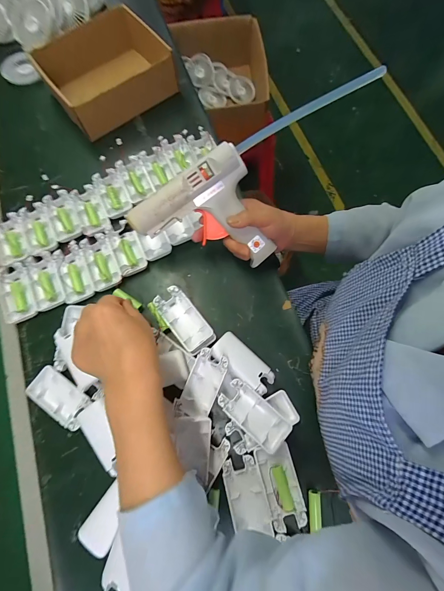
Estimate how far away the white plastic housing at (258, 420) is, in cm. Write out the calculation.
Edge pixels: (229, 382), (288, 435)
True span ≈ 10.5 cm
Apparent span = √((288 - 229)² + (435 - 382)²) = 79 px
Focal length ≈ 270 px
Depth = focal length × true span / apparent span = 270 × 10.5 / 79 = 35.9 cm
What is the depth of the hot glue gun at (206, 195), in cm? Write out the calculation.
Edge pixels: (132, 228), (237, 151)
True span ≈ 19.1 cm
Apparent span = √((237 - 132)² + (228 - 151)²) = 130 px
Depth = focal length × true span / apparent span = 270 × 19.1 / 130 = 39.7 cm
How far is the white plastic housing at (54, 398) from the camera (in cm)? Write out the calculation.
Edge pixels: (29, 384), (79, 426)
True span ≈ 9.3 cm
Apparent span = √((79 - 29)² + (426 - 384)²) = 65 px
Depth = focal length × true span / apparent span = 270 × 9.3 / 65 = 38.6 cm
